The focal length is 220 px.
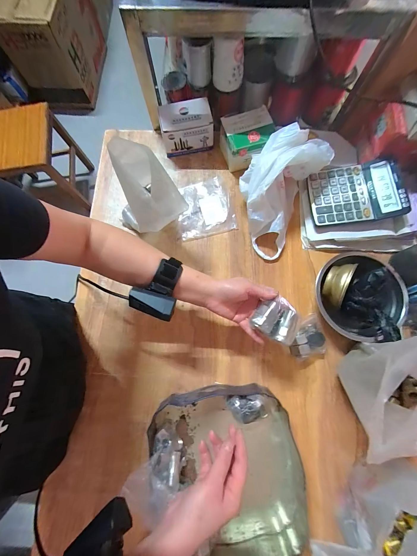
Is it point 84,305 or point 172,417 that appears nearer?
point 172,417

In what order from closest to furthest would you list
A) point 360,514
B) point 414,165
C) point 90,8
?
point 360,514 → point 414,165 → point 90,8

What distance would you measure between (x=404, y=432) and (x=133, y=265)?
0.393 meters

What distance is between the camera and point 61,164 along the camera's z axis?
1.346 meters

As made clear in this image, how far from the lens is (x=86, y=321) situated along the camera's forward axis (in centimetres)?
47.1

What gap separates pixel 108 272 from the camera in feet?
1.113

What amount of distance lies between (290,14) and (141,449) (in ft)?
2.729

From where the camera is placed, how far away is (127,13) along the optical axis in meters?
0.375

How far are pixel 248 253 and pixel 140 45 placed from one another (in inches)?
18.08

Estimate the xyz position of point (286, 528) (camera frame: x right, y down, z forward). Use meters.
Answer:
(0.135, 0.437, 0.379)

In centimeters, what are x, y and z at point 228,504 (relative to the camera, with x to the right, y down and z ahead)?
(2.3, 26.1, 25.1)

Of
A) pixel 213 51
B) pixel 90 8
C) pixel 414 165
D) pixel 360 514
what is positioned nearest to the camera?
pixel 360 514

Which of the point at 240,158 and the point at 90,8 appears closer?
the point at 240,158

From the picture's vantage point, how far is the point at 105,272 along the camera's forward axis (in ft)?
1.124

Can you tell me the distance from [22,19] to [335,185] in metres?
1.841

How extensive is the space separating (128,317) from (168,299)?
193mm

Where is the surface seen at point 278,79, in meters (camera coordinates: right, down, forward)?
(0.163, -0.463, 0.508)

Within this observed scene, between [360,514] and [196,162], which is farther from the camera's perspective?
[196,162]

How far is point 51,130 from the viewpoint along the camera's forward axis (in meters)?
1.200

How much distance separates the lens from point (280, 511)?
388 mm

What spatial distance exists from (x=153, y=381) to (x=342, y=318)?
1.333 feet

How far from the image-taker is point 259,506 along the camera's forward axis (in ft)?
1.288

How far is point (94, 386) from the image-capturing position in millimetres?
438
